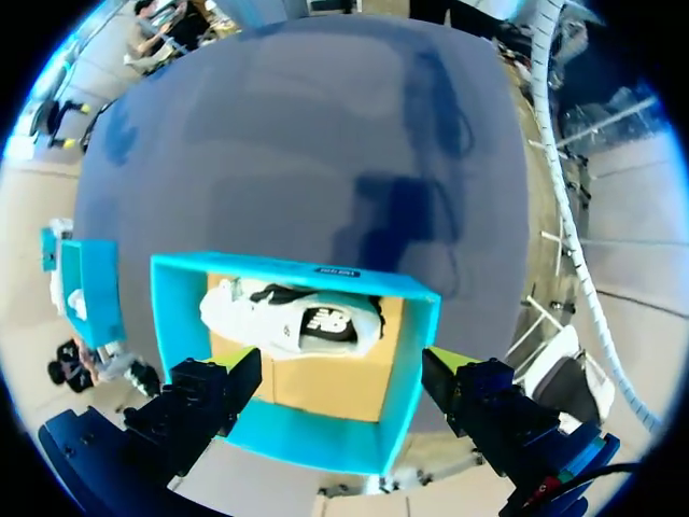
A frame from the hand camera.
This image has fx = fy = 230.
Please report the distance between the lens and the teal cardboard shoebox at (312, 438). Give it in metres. About 0.304 m.
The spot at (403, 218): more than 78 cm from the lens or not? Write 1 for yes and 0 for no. 0
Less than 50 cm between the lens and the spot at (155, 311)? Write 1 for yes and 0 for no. 1
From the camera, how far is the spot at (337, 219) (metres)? About 0.350 m.
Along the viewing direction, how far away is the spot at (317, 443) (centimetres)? About 29.5 cm.
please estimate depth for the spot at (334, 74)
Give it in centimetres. About 33.0 cm.
